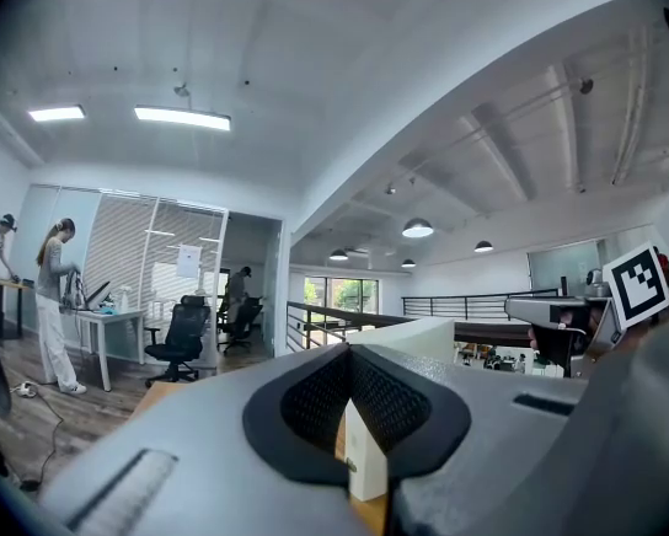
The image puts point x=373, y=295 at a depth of 24.1 ft.
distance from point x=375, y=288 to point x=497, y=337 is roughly 22.9 ft
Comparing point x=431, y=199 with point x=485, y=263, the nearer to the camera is point x=431, y=199.
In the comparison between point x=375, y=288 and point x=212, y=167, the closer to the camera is point x=212, y=167.
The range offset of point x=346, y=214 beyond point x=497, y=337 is 15.4 ft.
